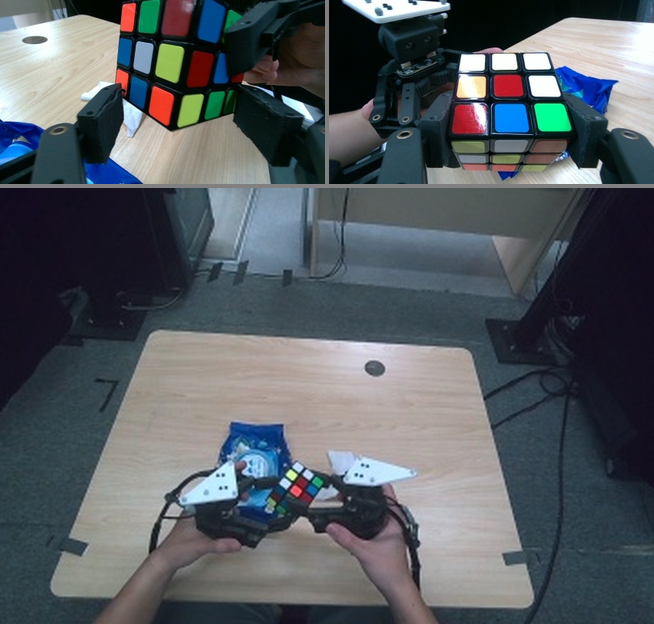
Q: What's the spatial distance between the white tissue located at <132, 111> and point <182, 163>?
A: 101mm
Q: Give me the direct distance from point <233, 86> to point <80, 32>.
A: 476mm
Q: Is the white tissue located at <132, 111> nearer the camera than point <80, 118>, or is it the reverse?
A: point <80, 118>
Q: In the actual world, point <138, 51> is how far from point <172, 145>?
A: 150mm
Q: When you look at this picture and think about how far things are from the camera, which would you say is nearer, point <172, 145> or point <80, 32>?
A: point <172, 145>
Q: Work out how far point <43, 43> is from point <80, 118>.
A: 410mm
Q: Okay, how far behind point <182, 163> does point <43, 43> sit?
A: 181mm
